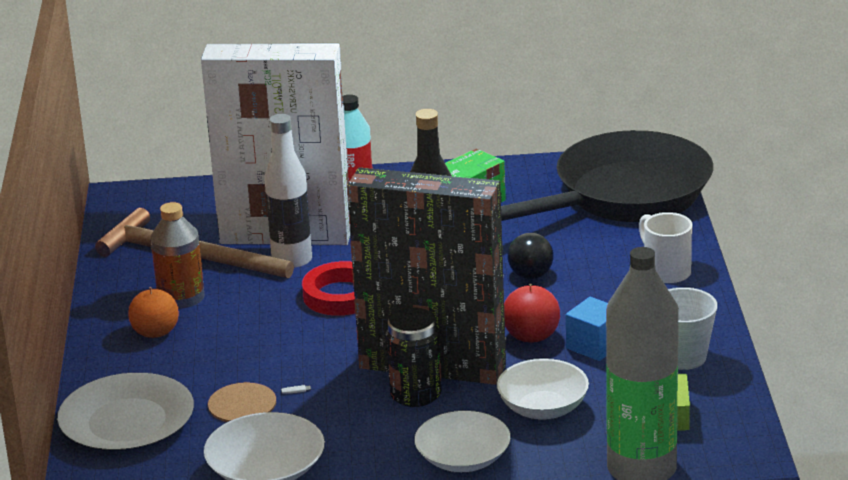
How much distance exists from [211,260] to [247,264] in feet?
0.22

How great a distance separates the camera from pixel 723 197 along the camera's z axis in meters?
5.41

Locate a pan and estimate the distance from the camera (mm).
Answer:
[626,176], 3553 mm

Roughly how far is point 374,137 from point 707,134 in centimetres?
83.4

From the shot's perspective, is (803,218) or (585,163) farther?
(803,218)

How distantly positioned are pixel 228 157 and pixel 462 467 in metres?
0.72

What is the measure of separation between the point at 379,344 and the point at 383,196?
0.23 meters

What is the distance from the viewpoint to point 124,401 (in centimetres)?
306.5

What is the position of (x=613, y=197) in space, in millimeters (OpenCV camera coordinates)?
(290, -65, 3496)

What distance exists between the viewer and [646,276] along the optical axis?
273.7cm

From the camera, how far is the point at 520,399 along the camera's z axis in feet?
9.93

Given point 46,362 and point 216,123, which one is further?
point 216,123

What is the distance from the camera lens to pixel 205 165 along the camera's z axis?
5665 millimetres

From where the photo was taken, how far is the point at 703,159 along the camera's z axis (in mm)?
3522

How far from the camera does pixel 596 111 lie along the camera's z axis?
582.8 cm

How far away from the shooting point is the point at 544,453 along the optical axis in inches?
115.13

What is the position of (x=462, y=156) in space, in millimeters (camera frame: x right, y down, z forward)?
(59, -128, 3494)

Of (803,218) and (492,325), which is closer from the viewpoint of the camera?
(492,325)

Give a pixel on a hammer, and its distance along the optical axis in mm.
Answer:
[207,250], 3375 mm
